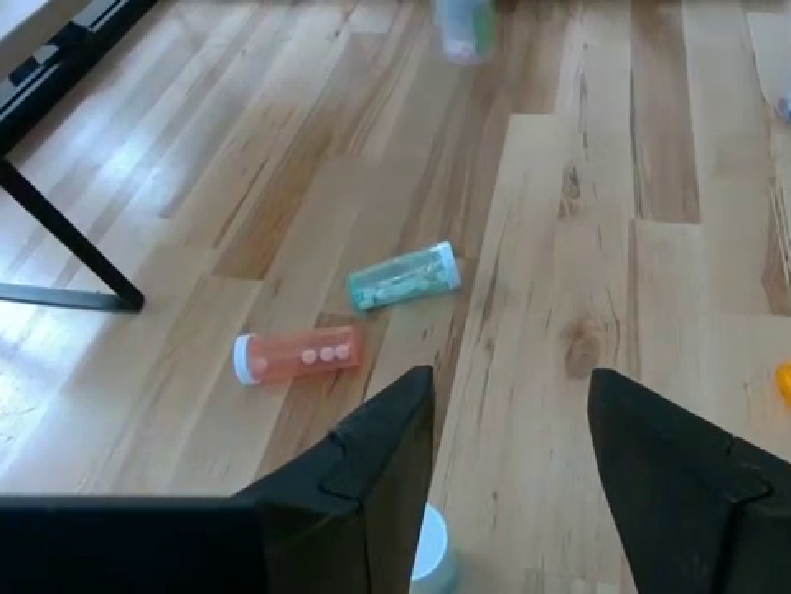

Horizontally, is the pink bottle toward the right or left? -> left
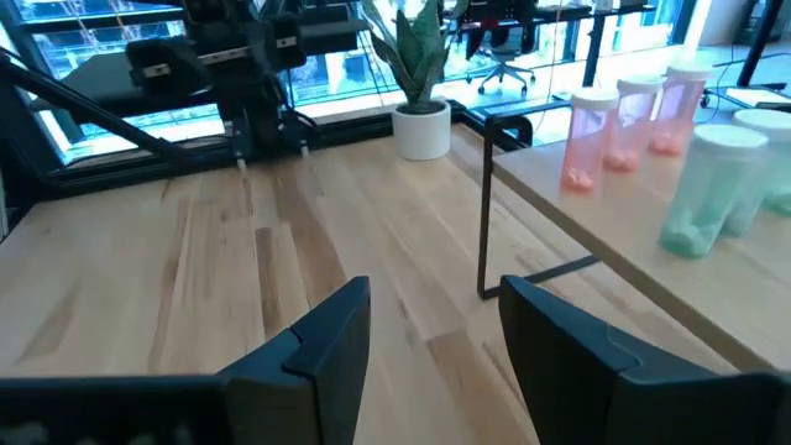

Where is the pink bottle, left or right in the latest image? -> right
